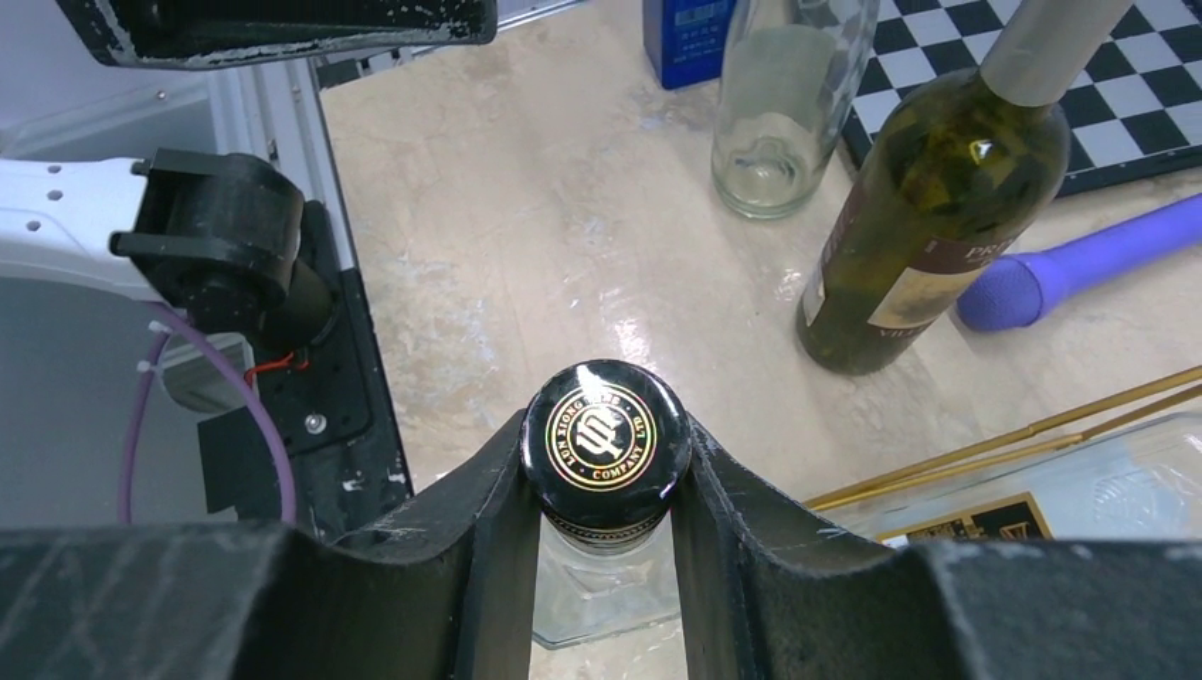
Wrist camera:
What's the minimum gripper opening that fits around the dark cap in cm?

2.8 centimeters.

